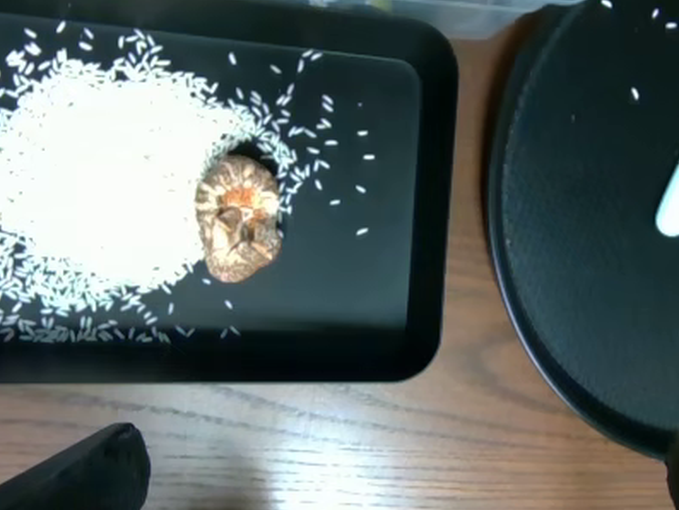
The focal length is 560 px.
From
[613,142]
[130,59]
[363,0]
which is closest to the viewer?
[363,0]

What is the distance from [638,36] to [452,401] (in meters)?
0.255

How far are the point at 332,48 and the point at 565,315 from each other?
213 mm

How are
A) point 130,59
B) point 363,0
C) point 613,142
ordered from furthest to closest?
point 613,142 > point 130,59 > point 363,0

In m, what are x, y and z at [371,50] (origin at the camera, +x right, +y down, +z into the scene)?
(0.019, -0.113, 0.307)

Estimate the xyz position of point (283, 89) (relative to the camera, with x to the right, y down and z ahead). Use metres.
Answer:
(-0.030, -0.090, 0.309)

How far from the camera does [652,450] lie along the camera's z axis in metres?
0.342

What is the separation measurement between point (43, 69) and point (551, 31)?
27.6 cm

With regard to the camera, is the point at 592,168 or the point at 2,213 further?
the point at 592,168

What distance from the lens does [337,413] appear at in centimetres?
33.2

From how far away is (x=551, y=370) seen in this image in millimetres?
335

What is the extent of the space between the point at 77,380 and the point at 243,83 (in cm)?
17.4

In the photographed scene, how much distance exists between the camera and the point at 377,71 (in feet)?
1.025

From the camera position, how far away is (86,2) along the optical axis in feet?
0.937

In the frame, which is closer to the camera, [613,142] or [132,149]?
[132,149]

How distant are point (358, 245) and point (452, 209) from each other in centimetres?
6.0

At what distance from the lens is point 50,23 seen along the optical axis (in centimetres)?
29.6

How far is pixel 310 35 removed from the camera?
299 millimetres

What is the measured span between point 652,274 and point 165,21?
32.4cm

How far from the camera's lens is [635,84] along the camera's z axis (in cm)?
32.6

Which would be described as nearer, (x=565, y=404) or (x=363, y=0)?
(x=363, y=0)

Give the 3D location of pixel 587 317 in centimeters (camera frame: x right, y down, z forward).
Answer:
(15.9, 4.0, 33.9)

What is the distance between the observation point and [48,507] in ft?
0.247
